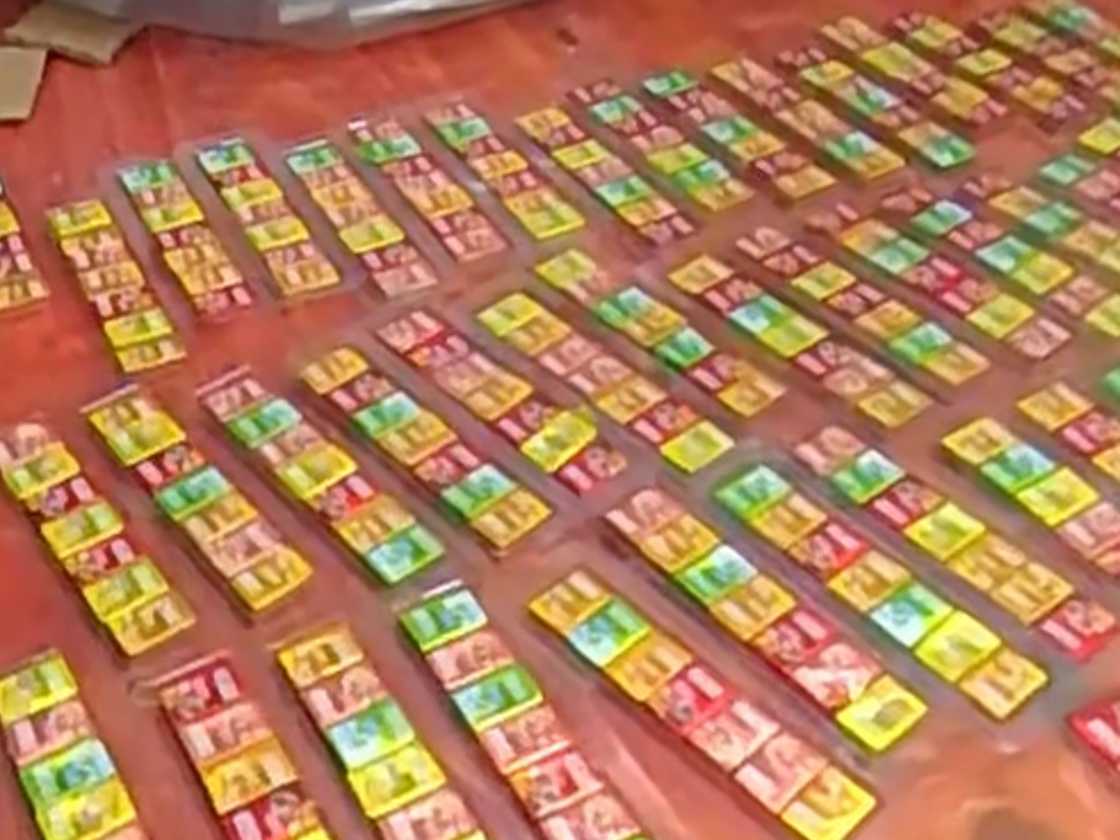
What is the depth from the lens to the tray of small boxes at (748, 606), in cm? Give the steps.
Edge pixels: (629, 496), (907, 736)
Actual size across the view ≈ 12.0 cm
Apparent size = sqrt((907 - 629)^2 + (736 - 496)^2) = 367 px
Focal length ≈ 1460 px
Depth = focal length * actual size / apparent size = 1460 * 12.0 / 367 = 47.7 cm
